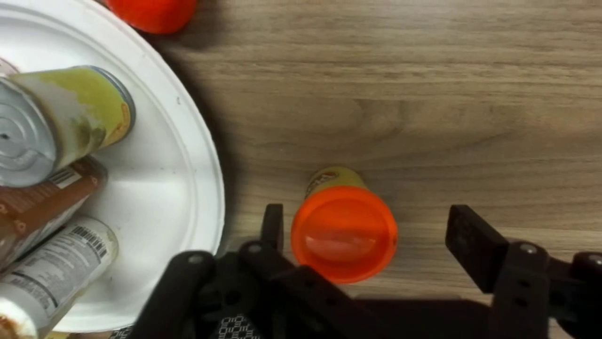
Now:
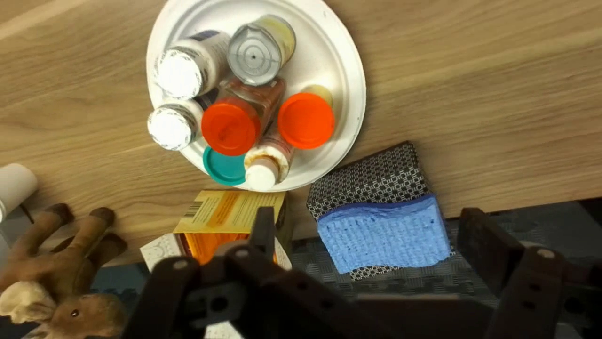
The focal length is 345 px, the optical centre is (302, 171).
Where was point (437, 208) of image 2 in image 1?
out of view
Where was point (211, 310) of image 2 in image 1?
on the gripper
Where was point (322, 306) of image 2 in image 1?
on the gripper
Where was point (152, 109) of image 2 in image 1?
out of view
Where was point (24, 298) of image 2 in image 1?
out of view
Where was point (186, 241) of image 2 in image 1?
out of view
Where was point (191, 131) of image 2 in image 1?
out of view
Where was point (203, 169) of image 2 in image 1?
out of view
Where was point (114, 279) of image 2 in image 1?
out of view
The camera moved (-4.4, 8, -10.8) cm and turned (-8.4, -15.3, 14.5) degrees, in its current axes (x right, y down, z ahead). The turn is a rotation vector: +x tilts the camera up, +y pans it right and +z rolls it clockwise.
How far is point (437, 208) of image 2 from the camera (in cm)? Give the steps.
In image 1: out of view, so can't triangulate
Depth by eye: about 29.8 cm
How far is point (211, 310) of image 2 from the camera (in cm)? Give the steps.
In image 1: it moves with the camera, so can't triangulate
Depth by eye: about 11.3 cm
